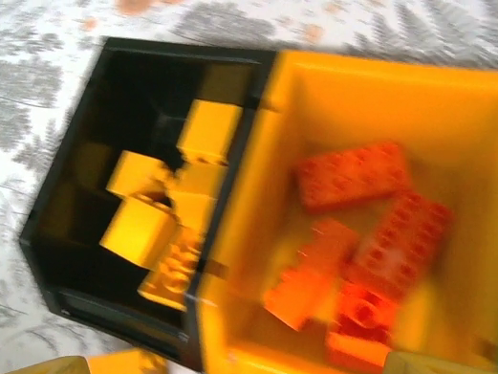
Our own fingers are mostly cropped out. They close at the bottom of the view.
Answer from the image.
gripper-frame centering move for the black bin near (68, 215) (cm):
left 10, down 2
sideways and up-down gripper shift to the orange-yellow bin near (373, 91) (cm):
right 7, up 6
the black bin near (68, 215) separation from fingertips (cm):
18
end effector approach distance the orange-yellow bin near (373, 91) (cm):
13
